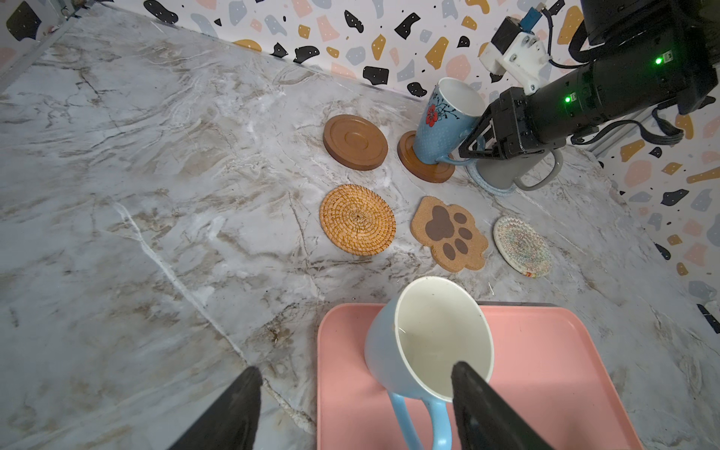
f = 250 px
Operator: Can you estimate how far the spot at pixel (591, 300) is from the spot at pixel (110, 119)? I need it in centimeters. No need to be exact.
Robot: 72 centimeters
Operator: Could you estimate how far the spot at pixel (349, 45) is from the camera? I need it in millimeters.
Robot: 495 millimeters
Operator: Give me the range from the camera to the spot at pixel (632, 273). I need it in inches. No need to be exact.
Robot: 19 inches
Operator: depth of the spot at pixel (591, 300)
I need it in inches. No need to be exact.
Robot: 16 inches
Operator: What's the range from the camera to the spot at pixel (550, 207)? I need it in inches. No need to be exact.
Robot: 20 inches
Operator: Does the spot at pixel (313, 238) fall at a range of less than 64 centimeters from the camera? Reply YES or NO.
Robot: YES
